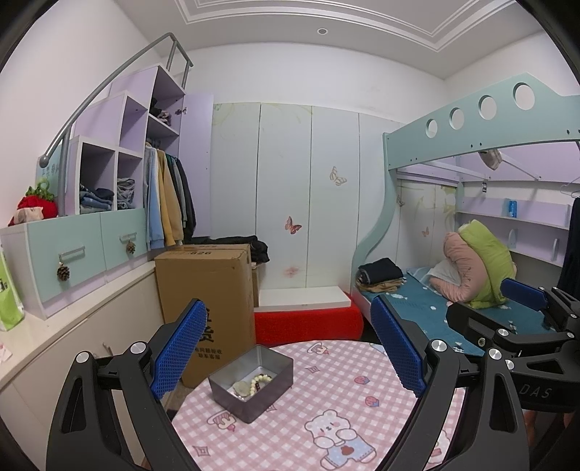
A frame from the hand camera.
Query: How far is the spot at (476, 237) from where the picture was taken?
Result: 1189 mm
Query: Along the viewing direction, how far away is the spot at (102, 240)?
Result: 678 mm
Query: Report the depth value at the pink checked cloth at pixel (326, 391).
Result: 370 mm
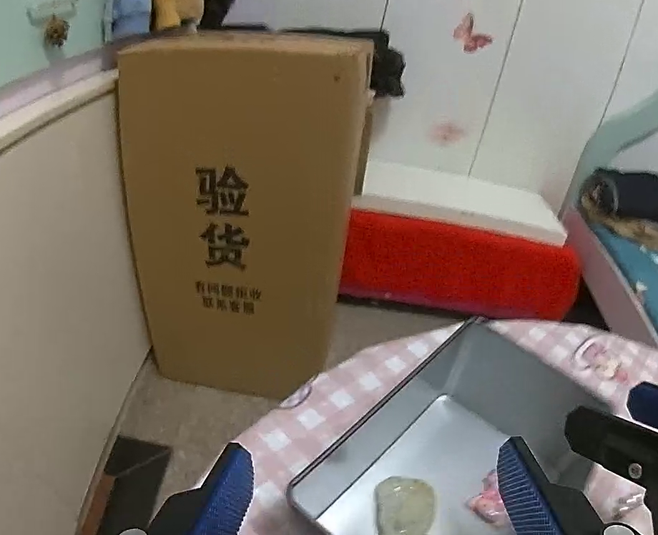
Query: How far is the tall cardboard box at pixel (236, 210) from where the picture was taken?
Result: 831 mm
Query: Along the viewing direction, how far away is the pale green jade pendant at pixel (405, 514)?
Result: 189 mm
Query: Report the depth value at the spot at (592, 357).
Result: 309 mm
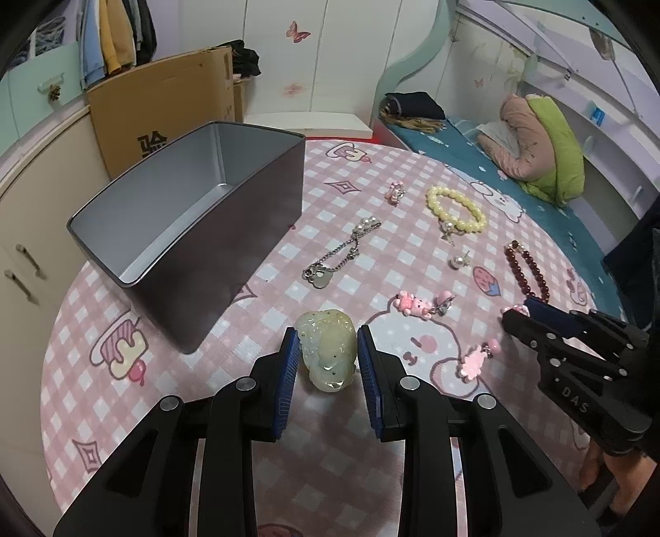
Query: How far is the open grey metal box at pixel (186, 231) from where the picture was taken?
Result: 93 mm
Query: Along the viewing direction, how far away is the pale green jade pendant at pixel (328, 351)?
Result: 117 mm
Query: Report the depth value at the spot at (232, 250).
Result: 134 mm
